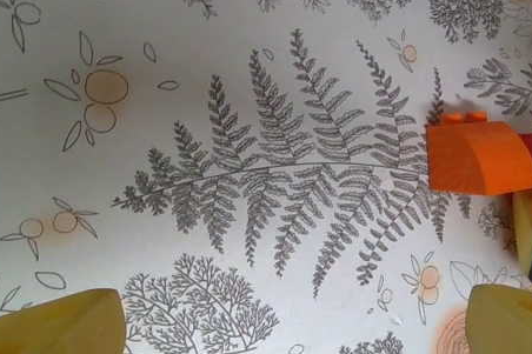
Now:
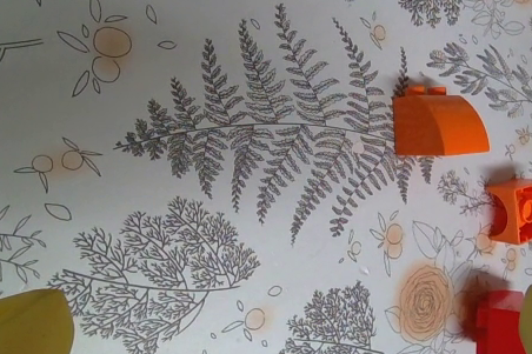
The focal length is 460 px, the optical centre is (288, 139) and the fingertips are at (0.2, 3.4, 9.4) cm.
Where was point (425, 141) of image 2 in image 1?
[463, 172]
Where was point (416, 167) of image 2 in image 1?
[453, 201]
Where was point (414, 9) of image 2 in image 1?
[449, 24]
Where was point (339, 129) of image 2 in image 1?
[366, 166]
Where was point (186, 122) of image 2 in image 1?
[192, 171]
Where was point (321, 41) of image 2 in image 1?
[344, 68]
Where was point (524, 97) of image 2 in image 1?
out of view
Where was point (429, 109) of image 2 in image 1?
[467, 139]
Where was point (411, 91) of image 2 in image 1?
[446, 119]
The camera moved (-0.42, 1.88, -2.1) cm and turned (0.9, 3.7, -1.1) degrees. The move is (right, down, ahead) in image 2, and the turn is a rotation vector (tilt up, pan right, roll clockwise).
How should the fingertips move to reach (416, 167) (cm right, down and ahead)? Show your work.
In image 1: (453, 201)
Lens distortion: small
Corrected for the turn = (453, 201) rotated by (-0.9, -3.7, 1.1) degrees = (419, 210)
Parallax in y = 210 − 167 = 43 px
Pixels from centre = 210 − 139 = 71 px
Depth = (focal length × move down − pixels from centre × move ahead) / parallax = (460 × 1.88 − 71 × (-2.1)) / 43 = (864.8 − (-149.1)) / 43 = 1013.9 / 43 = 23.6 cm
Right of the camera = (x − centre x) × depth / focal length = (416 − 288) × 23.6 / 460 = 6.6 cm
Down from the camera = (y − centre y) × depth / focal length = (167 − 139) × 23.6 / 460 = 1.4 cm
From the fingertips = (right, down, depth) − fingertips = (6.6, 1.4, 23.6) − (0.2, 3.4, 9.4) = (6.4, -2.0, 14.2) cm
Would the fingertips close on that exact spot? no
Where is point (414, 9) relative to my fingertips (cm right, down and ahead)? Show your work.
In image 1: (449, 24)
Lens distortion: small
Corrected for the turn = (449, 24) rotated by (-0.9, -3.7, 1.1) degrees = (418, 37)
Parallax in y = 37 − 9 = 28 px
Pixels from centre = 37 − 139 = -102 px
Depth = (focal length × move down − pixels from centre × move ahead) / parallax = (460 × 1.88 − (-102) × (-2.1)) / 28 = (864.8 − 214.2) / 28 = 650.6 / 28 = 23.2 cm
Right of the camera = (x − centre x) × depth / focal length = (414 − 288) × 23.2 / 460 = 6.4 cm
Down from the camera = (y − centre y) × depth / focal length = (9 − 139) × 23.2 / 460 = -6.6 cm
From the fingertips = (right, down, depth) − fingertips = (6.4, -6.6, 23.2) − (0.2, 3.4, 9.4) = (6.2, -10.0, 13.8) cm
Would the fingertips close on that exact spot? no
